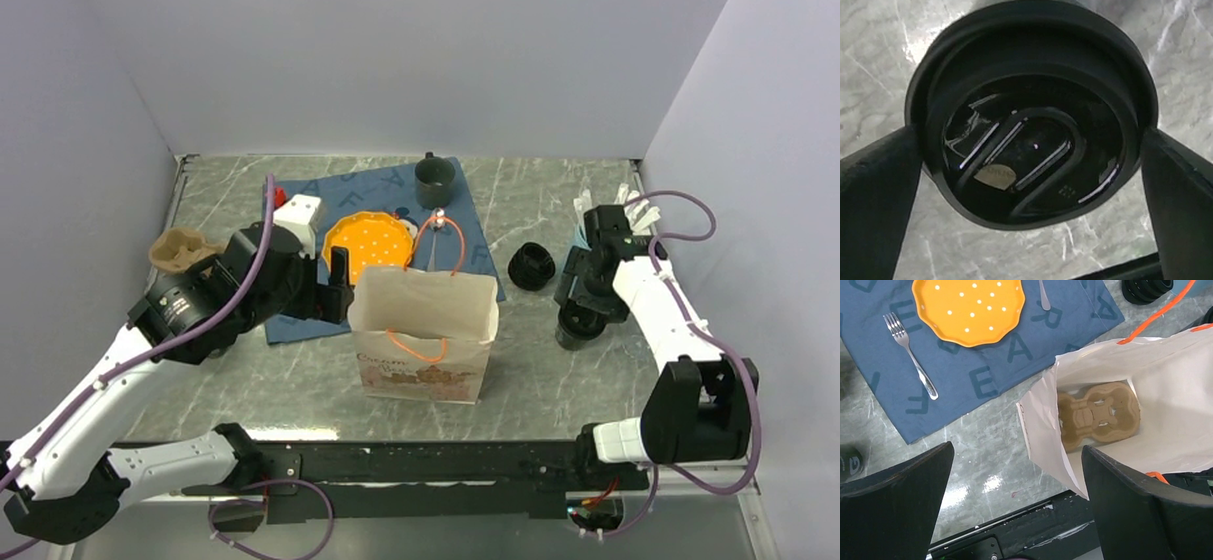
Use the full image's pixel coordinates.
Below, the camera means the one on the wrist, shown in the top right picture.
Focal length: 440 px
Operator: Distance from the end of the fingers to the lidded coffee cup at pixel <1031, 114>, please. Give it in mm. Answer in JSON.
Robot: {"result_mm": 15}
